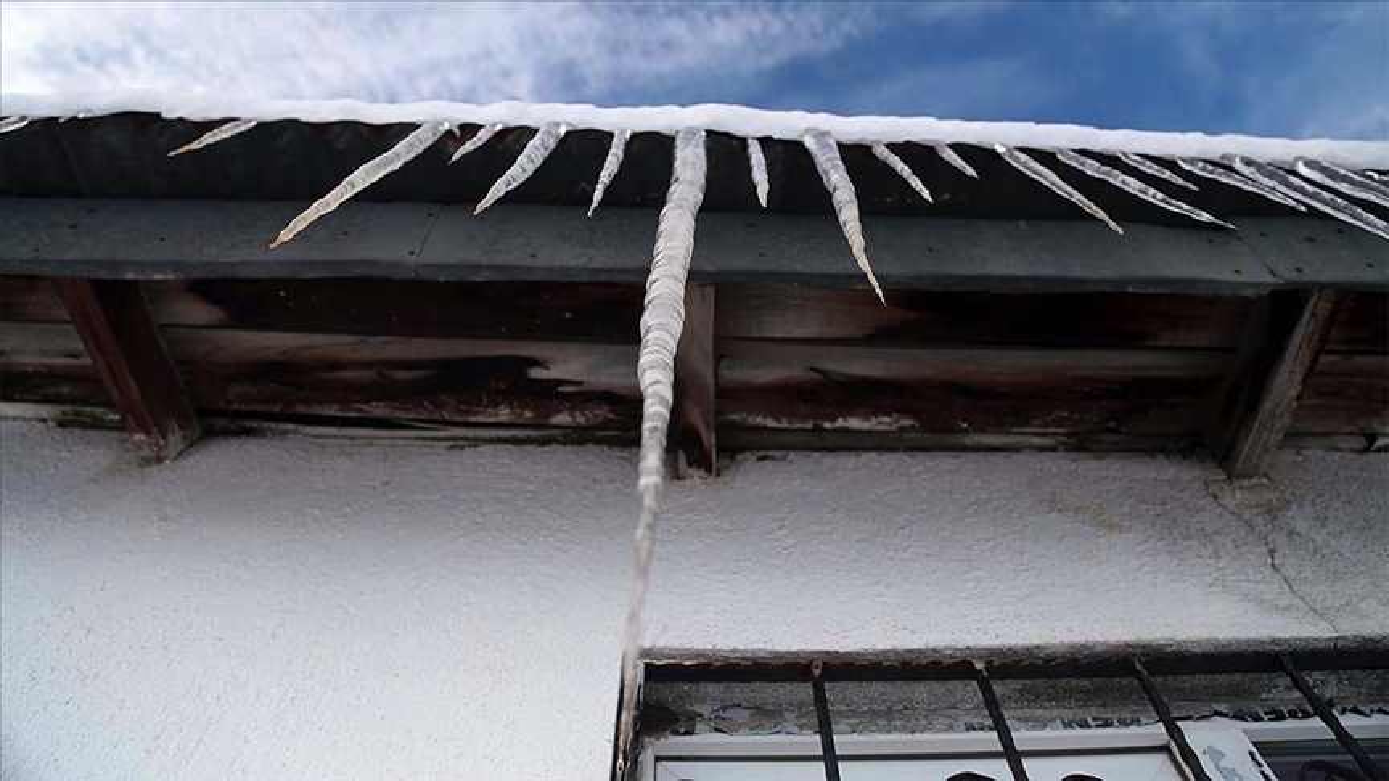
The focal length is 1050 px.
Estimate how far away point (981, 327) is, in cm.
167.2
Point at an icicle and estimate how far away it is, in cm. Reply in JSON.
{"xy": [365, 177], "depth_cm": 111.9}
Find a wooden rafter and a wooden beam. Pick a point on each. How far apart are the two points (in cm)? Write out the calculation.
Wooden rafter: at (132, 363), depth: about 161.4 cm
Wooden beam: at (695, 386), depth: about 160.4 cm
Gap in the image plane: about 86.7 cm
Depth gap = 161.4 - 160.4 = 1.0 cm
Total distance = sqrt(gap in the image plane^2 + depth gap^2) = sqrt(86.7^2 + 1.0^2) = 86.7 cm
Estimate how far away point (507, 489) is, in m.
1.681
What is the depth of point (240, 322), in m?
1.690
